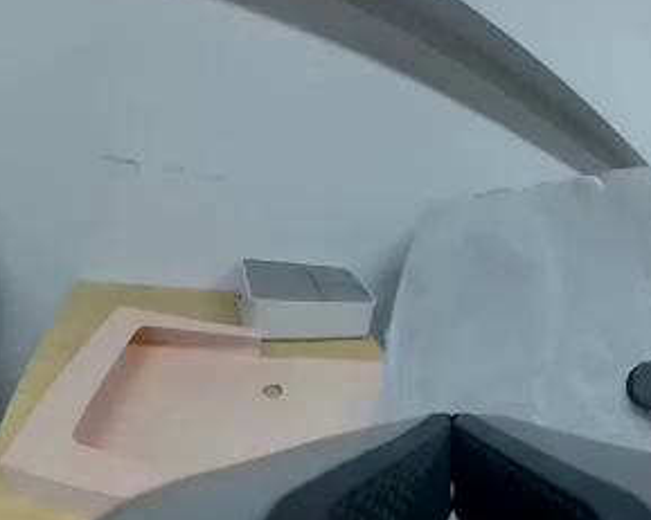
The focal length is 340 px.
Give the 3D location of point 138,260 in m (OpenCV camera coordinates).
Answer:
(-0.420, 0.001, 0.780)

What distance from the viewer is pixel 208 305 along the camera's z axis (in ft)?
2.585

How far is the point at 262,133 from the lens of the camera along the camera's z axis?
762 millimetres

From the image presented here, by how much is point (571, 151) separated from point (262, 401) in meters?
1.373

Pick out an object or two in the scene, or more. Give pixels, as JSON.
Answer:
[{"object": "paper", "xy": [519, 314]}]

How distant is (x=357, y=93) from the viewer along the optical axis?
0.782 meters

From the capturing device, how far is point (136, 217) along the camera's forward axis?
748 mm

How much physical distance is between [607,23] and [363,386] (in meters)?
1.343

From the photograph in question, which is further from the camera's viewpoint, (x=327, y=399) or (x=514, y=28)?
(x=514, y=28)

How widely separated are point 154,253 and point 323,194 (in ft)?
1.339

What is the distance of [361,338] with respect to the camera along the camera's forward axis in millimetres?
767

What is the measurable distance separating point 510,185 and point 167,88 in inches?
40.52

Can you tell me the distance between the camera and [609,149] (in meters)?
1.158

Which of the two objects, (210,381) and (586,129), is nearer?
(210,381)

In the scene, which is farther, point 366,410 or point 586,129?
point 586,129

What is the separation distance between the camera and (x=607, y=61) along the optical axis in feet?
2.567

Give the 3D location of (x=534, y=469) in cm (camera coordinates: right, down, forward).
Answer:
(4.3, 4.9, 5.9)

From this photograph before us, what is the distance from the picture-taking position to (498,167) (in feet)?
3.263
